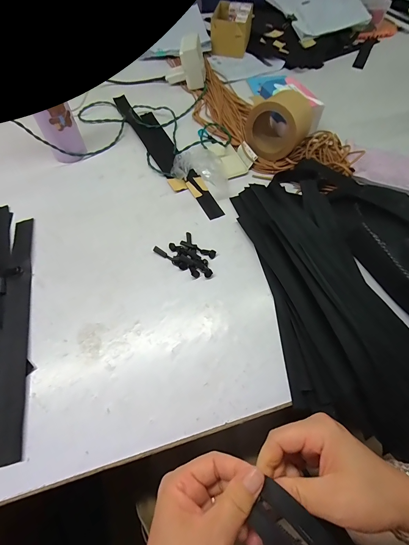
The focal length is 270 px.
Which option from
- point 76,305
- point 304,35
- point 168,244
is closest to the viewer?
point 76,305

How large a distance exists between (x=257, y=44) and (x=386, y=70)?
1.193 feet

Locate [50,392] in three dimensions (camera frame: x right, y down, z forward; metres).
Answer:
(-0.191, 0.149, 0.341)

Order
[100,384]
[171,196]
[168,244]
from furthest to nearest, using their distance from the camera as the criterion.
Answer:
[171,196], [168,244], [100,384]

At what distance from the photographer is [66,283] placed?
418mm

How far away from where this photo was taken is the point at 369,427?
331 mm

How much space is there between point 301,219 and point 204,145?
0.831 feet

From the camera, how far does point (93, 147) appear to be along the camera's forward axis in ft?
1.877

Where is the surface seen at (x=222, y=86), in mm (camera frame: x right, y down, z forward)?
(45, -468, 672)

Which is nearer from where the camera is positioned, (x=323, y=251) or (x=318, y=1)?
(x=323, y=251)

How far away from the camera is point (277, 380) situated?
1.167ft

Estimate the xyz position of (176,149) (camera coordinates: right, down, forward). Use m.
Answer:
(-0.058, -0.261, 0.568)

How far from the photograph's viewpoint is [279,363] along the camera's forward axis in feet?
1.201

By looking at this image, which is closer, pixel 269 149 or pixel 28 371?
pixel 28 371

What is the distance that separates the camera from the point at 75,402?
33.7 cm

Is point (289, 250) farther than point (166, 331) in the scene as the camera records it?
Yes

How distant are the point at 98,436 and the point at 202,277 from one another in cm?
24.1

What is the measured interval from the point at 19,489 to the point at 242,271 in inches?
14.68

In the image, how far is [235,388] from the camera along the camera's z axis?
351mm

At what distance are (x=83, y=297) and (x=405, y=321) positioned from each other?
1.548ft

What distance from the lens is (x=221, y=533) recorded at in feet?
0.642

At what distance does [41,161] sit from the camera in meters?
0.546

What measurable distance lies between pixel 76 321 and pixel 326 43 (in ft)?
3.133
